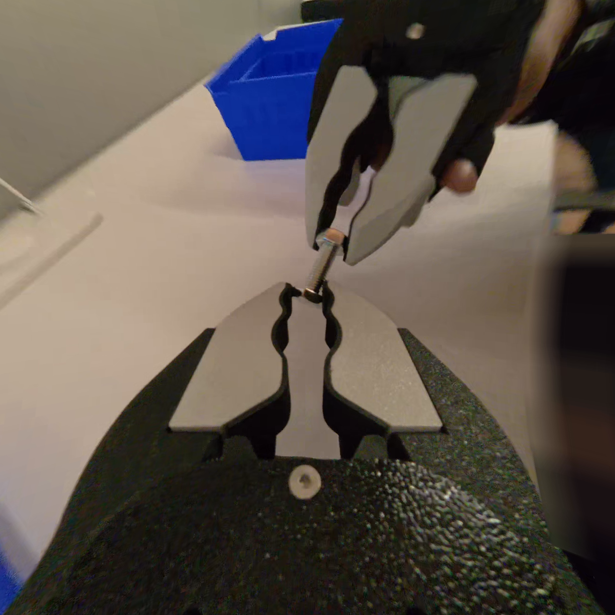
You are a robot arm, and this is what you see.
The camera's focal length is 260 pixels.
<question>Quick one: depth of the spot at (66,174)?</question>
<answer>The depth is 494mm.</answer>
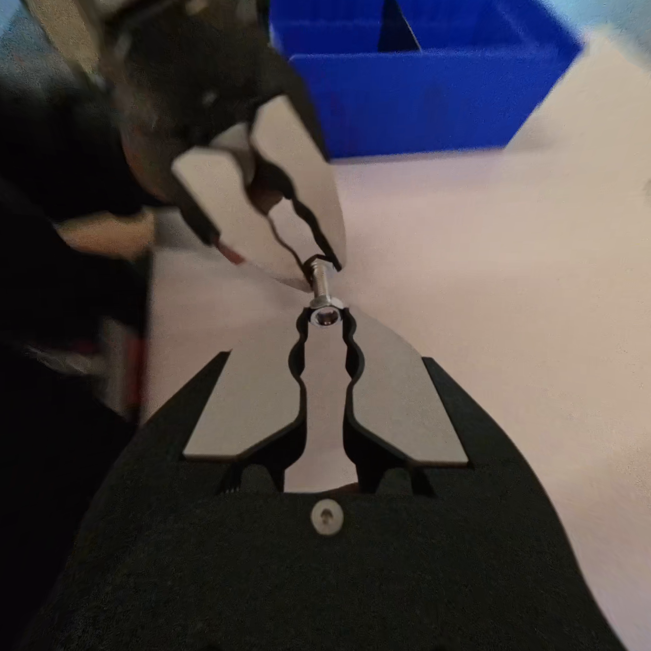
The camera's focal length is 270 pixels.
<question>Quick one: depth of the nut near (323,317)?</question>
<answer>The depth is 140mm.</answer>
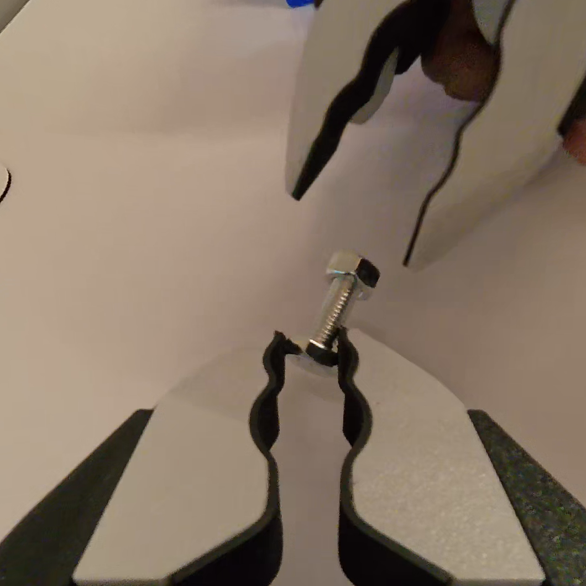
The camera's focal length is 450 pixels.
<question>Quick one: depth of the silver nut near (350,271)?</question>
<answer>The depth is 139mm.</answer>
